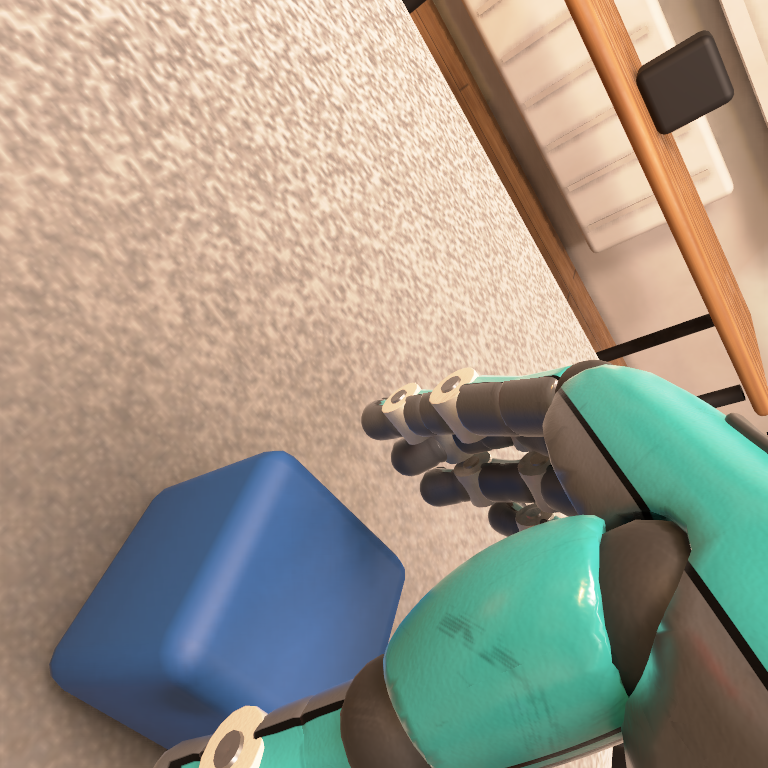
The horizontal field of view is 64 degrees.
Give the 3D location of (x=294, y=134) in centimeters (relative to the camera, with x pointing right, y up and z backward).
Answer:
(-3.7, 10.4, -25.5)

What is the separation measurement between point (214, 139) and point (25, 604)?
6.29 inches

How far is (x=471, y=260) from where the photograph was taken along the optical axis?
1.170 feet

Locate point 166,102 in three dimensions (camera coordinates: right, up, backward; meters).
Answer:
(-0.072, 0.093, -0.203)

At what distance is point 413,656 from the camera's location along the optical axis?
6.1 centimetres

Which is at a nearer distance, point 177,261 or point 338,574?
point 338,574

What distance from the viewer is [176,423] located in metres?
0.168

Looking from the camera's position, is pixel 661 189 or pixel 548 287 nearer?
pixel 548 287

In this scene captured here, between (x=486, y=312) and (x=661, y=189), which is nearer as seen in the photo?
(x=486, y=312)

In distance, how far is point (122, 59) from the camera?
0.194 m

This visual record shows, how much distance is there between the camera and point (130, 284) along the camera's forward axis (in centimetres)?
17.0

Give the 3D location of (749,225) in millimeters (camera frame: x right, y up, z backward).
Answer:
(1385, 600, -2315)

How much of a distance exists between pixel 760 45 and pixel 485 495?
2.508m

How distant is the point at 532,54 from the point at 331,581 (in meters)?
2.337

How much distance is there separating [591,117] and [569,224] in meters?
0.497

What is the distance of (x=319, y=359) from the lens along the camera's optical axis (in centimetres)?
22.3

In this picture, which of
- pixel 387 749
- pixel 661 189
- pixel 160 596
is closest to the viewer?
pixel 387 749

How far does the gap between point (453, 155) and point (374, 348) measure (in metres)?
0.191

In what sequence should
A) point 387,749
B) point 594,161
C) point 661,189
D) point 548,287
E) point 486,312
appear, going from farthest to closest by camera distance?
point 594,161 → point 661,189 → point 548,287 → point 486,312 → point 387,749

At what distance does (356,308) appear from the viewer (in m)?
0.251

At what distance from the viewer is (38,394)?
14.1cm

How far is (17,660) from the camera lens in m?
0.122

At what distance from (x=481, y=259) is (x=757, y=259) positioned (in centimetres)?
247.2
